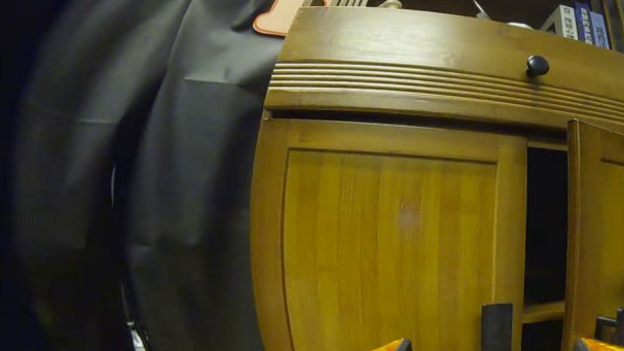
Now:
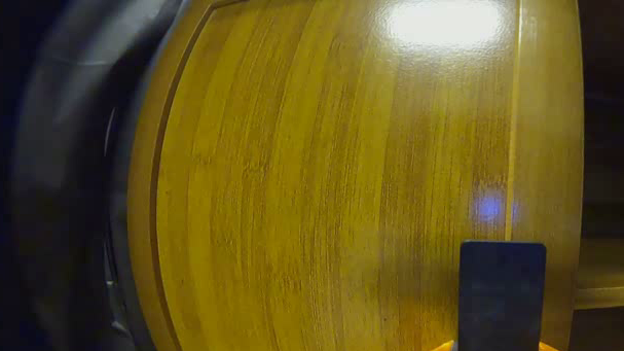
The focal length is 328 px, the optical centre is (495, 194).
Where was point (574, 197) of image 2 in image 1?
[519, 277]
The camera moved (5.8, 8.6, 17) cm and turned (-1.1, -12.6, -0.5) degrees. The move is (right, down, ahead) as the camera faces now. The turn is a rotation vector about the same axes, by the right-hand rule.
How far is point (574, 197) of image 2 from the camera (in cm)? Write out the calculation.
Match in image 1: (519, 277)
Lens distortion: too large to triangulate
Depth by eye ≈ 13.4 cm
